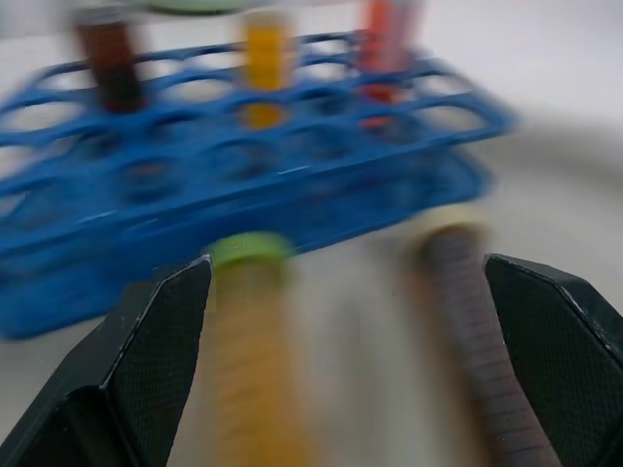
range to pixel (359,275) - 17.1 centimetres
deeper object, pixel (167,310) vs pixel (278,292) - pixel (278,292)
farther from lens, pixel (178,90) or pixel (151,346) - pixel (178,90)
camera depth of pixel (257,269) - 14.0 centimetres
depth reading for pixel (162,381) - 7.0 centimetres
